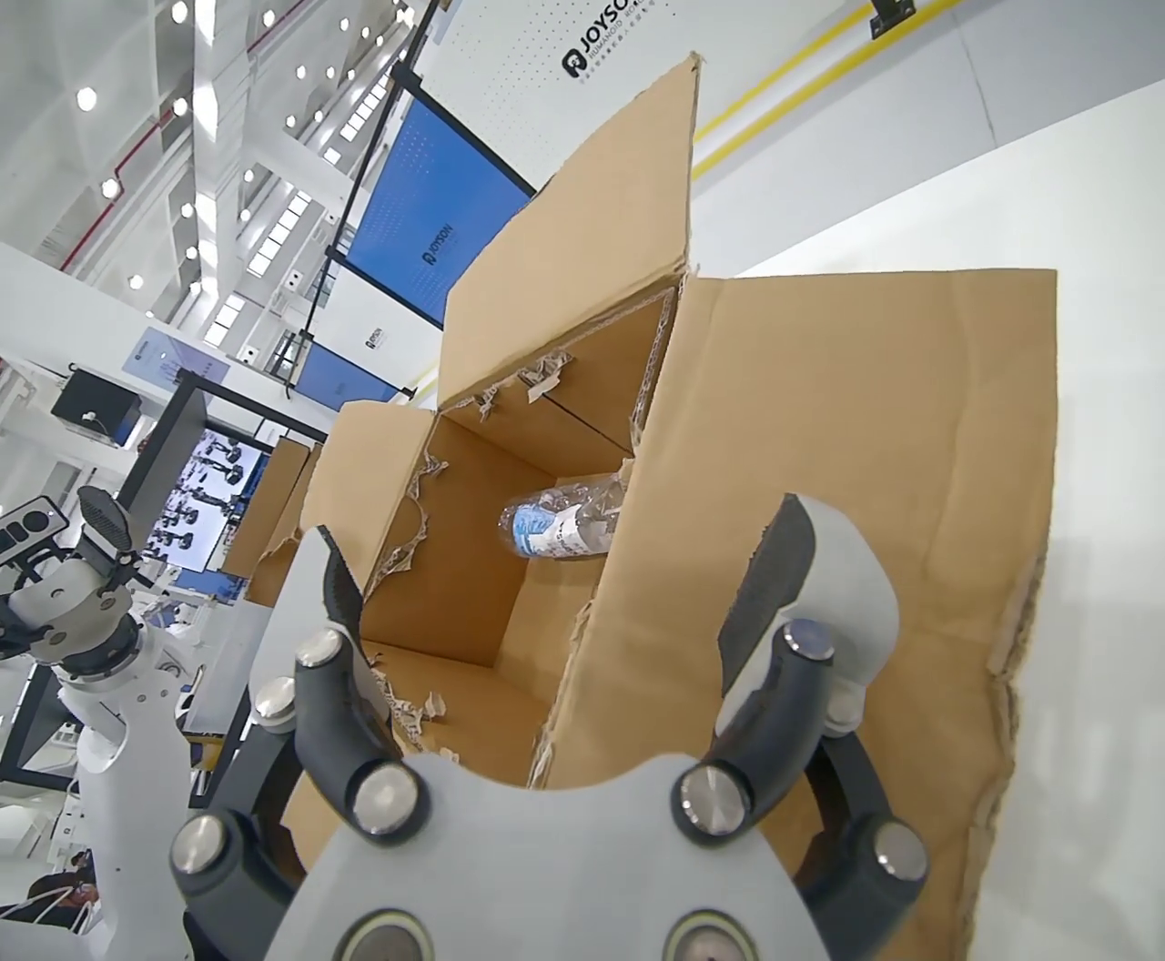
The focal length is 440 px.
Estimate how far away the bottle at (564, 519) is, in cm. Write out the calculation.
True size ≈ 6.6 cm
Endpoints: (558, 487), (573, 557)
Apparent size = √((573 - 558)² + (557 - 487)²) = 72 px
Depth = focal length × true size / apparent size = 440 × 6.6 / 72 = 40.3 cm
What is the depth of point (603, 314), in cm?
24.2
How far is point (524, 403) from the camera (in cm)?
37.0
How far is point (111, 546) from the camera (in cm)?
30.6
